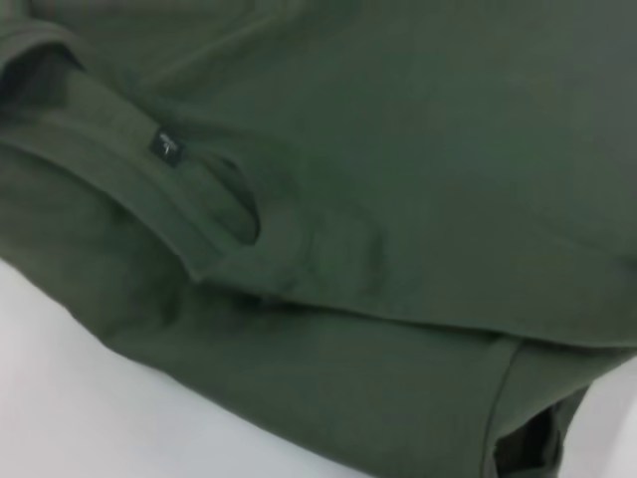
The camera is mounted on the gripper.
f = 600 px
* **the spot at pixel (125,393) / the spot at pixel (201,422) distance (mm):** 34
* **the spot at pixel (618,377) / the spot at pixel (112,332) distance (mm):** 206
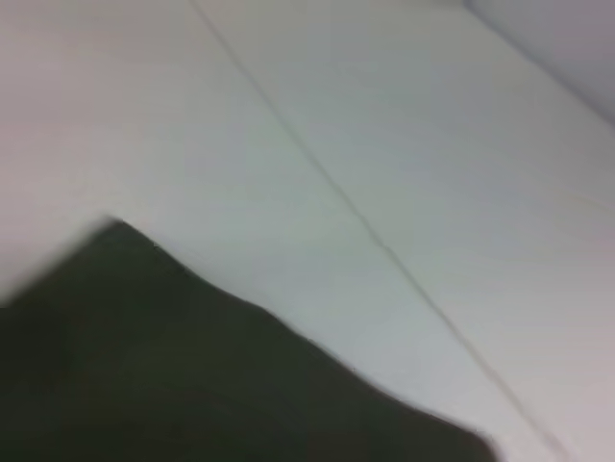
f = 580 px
* **the pale worktop seen at (385,145) / the spot at pixel (565,369) distance (mm):** 299
* **the spot at pixel (308,105) / the spot at pixel (237,185) distance (mm):** 191
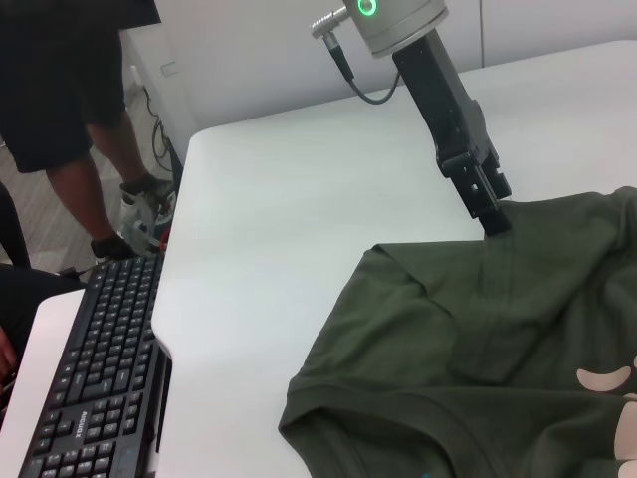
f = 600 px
* **the black keyboard seen at (90,378) / the spot at pixel (344,331) distance (mm):** 426
* **the spot at pixel (207,93) / the spot at pixel (581,401) distance (mm):** 591
